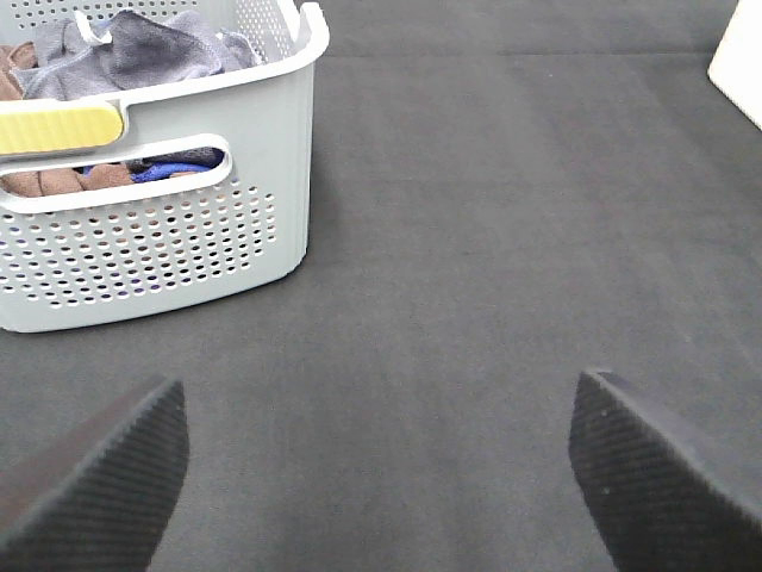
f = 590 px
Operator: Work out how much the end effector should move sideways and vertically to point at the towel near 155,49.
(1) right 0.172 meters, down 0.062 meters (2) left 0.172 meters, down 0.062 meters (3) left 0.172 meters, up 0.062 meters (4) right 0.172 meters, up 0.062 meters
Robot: (3)
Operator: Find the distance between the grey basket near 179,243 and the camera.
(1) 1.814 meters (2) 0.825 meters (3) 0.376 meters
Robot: (3)
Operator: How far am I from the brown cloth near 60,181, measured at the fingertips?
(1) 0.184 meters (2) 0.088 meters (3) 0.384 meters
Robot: (3)
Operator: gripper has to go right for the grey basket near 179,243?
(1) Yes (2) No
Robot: (2)
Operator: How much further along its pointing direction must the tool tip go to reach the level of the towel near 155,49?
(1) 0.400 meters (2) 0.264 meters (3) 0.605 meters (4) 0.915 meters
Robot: (1)
